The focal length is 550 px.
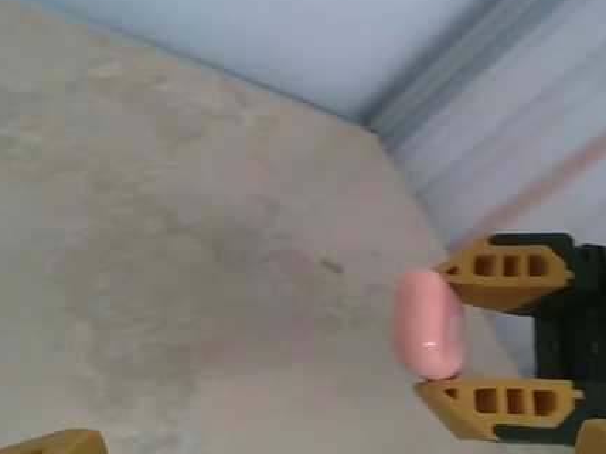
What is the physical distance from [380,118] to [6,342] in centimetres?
80.3

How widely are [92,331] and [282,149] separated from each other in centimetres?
37.6

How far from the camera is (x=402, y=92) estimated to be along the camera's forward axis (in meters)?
0.98

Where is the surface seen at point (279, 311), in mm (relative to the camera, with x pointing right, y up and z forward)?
(-20, -74, 479)

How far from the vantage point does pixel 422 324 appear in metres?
0.22

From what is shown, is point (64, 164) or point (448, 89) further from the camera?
point (448, 89)

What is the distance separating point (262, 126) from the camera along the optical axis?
67.0 centimetres

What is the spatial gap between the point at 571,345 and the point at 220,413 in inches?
8.92

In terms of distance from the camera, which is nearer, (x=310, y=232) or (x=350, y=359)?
(x=350, y=359)

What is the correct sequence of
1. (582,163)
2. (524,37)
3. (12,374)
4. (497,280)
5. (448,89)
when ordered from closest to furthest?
(497,280) → (12,374) → (582,163) → (524,37) → (448,89)

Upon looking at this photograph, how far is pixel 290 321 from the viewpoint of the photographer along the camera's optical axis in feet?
1.58

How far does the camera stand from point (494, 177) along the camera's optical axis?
876 millimetres

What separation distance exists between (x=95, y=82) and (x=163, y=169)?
0.10 metres

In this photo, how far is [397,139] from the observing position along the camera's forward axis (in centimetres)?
98.6

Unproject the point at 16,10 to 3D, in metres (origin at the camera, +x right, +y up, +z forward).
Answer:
(-0.243, 0.184, 0.485)

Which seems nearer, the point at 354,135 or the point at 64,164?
the point at 64,164

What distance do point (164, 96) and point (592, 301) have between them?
1.462ft

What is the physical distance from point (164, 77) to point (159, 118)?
0.248 feet

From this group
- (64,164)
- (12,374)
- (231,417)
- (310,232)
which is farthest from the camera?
(310,232)

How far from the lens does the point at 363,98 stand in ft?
3.33

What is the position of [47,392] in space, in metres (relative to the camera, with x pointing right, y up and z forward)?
(-0.139, -0.090, 0.303)

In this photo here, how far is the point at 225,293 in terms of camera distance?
44.7cm

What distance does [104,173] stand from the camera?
437 mm
